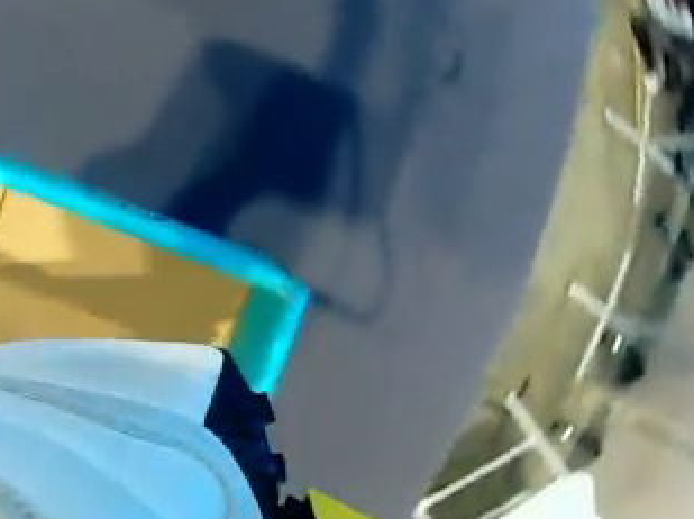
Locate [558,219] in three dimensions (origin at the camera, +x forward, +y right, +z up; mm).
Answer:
(1380, 663, 137)

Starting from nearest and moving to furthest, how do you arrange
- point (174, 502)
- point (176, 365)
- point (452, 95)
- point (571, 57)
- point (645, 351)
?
point (174, 502)
point (176, 365)
point (452, 95)
point (571, 57)
point (645, 351)

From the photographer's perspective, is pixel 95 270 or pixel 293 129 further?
pixel 293 129

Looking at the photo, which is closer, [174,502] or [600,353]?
[174,502]

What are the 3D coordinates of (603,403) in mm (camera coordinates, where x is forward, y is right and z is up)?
(1555, 993, -497)

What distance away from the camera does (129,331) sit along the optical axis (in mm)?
335

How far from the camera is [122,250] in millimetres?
329

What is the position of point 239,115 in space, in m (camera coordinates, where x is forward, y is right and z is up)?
(0.350, -0.079, 0.113)

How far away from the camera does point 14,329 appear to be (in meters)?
0.31

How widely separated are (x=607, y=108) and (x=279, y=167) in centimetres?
150.9

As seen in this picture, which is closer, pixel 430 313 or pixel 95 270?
pixel 95 270

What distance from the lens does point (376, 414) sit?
408 mm

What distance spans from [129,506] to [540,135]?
464mm

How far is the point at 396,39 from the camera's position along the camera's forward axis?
15.05 inches

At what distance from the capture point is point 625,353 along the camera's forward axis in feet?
5.07

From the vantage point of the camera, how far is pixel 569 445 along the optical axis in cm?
150.0

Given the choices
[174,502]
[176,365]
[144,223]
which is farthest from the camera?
[144,223]

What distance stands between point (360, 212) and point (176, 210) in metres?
0.14

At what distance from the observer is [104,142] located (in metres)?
0.32

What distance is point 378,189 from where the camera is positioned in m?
0.39

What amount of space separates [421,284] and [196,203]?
0.20m

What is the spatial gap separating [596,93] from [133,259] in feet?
5.20

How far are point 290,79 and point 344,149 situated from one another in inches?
2.78
